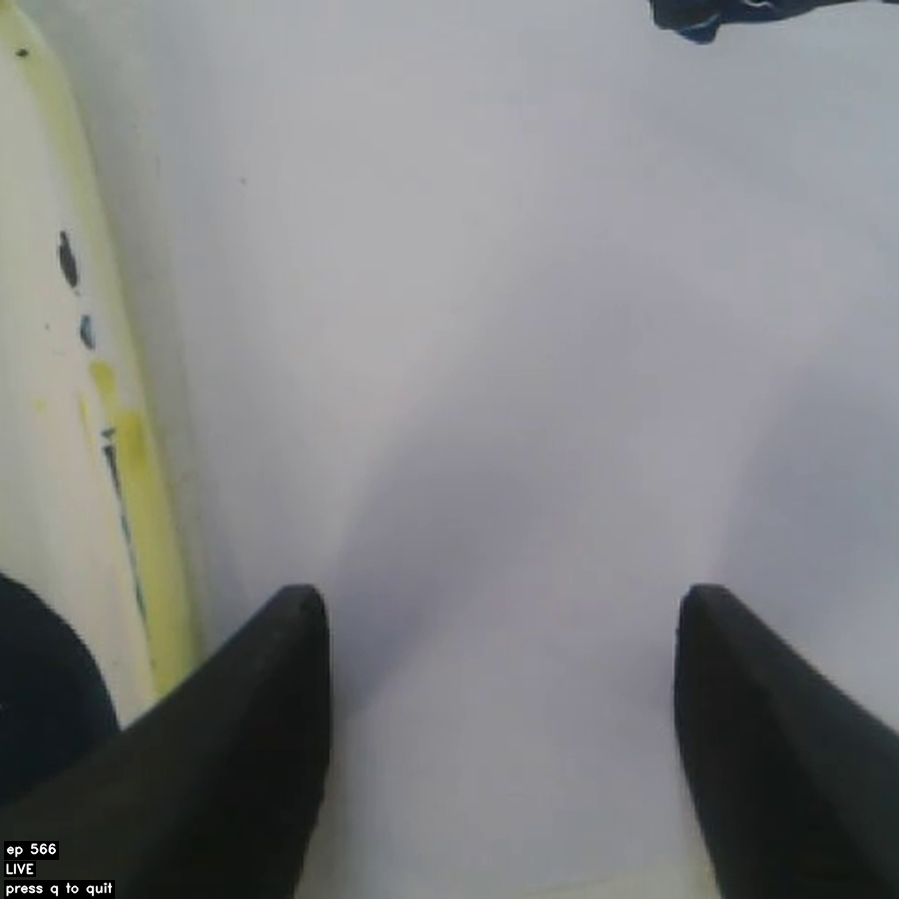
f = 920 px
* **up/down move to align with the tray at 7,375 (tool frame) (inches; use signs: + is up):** +1.1
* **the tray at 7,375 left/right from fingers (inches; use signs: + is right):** -2.8
